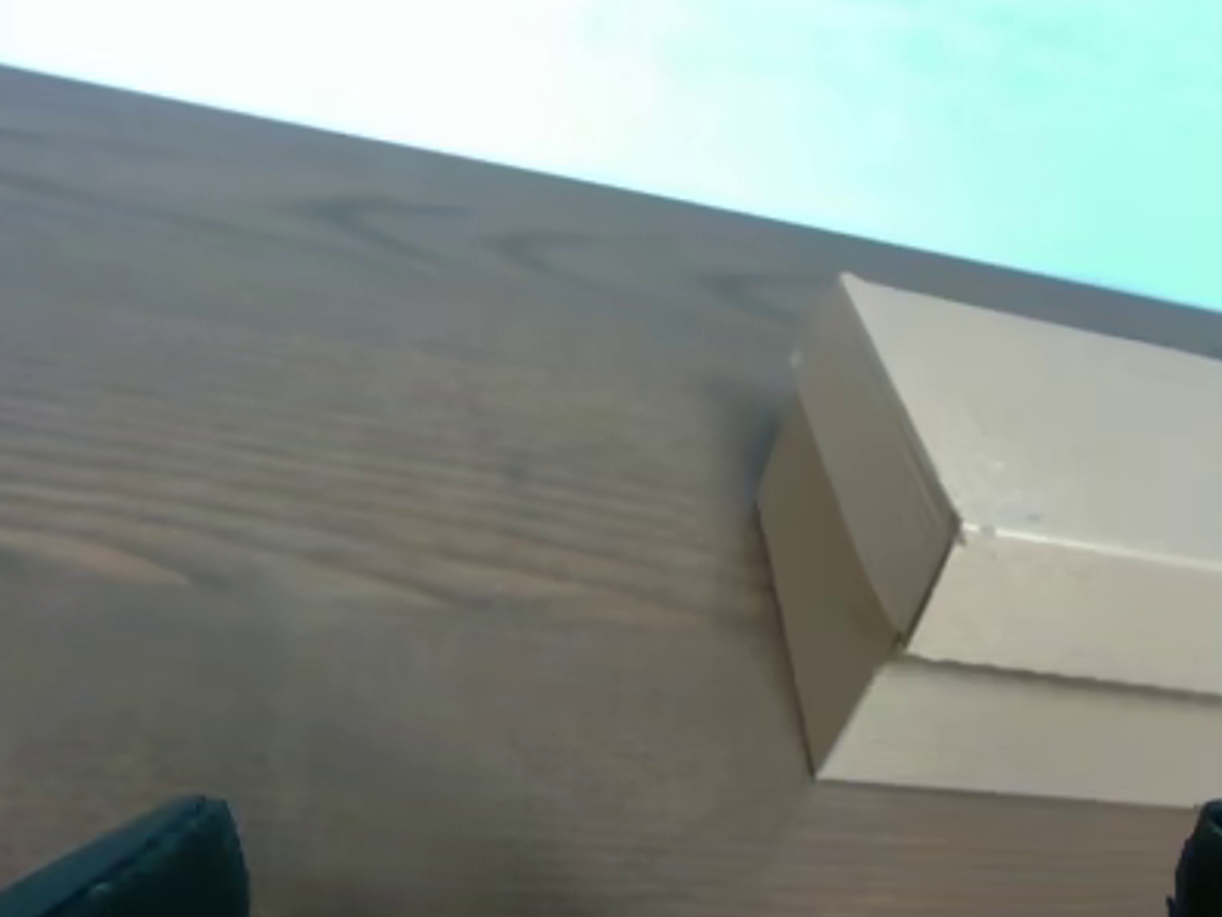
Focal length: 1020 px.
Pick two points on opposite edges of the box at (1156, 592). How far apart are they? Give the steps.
Real span ≈ 15.7 cm
Edge pixels: (1110, 799), (1208, 360)
Span in pixels = √((1208 − 1110)² + (799 − 360)²) = 450 px
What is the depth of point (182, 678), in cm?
27.1
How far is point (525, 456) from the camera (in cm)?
38.4
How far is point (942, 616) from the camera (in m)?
0.251
